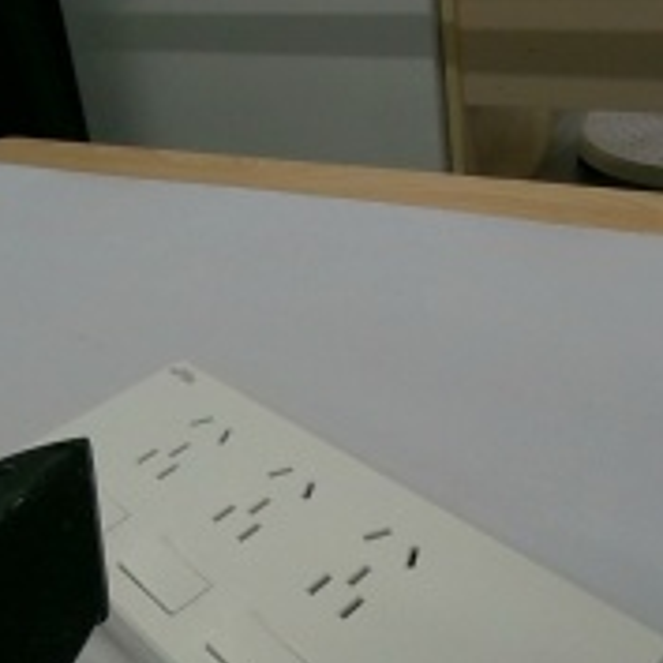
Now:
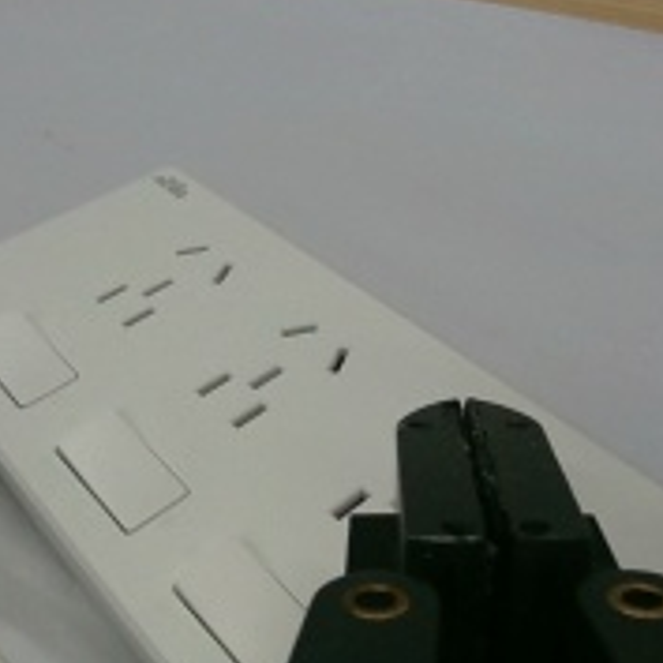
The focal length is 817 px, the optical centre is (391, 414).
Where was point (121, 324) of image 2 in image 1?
[156, 477]
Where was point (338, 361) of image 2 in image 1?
[308, 491]
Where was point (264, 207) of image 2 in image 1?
[251, 382]
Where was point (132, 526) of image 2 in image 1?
[175, 610]
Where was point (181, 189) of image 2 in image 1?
[190, 377]
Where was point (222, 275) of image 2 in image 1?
[224, 437]
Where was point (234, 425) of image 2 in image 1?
[239, 539]
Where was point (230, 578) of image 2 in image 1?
[242, 636]
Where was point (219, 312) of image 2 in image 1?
[224, 464]
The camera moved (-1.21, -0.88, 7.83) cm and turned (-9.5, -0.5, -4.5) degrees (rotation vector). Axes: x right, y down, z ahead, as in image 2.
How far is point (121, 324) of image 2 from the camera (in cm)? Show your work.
In image 1: (156, 477)
Lens distortion: small
Without the rotation = (156, 477) rotated by (9.5, 0.5, 4.5) degrees = (164, 323)
Parallax in x = 164 - 121 = 43 px
Pixels from centre = 164 - 391 = -227 px
Depth = (focal length × move right - pixels from centre × move ahead) / parallax = (817 × (-1.21) - (-227) × 7.83) / 43 = (-988.57 - (-1777.41)) / 43 = 788.84 / 43 = 18.3 cm
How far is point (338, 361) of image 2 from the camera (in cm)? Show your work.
In image 1: (308, 491)
Lens distortion: small
Without the rotation = (308, 491) rotated by (9.5, 0.5, 4.5) degrees = (315, 349)
Parallax in x = 315 - 338 = -23 px
Pixels from centre = 315 - 391 = -76 px
Depth = (focal length × move right - pixels from centre × move ahead) / parallax = (817 × (-1.21) - (-76) × 7.83) / (-23) = (-988.57 - (-595.08)) / (-23) = -393.49 / (-23) = 17.1 cm
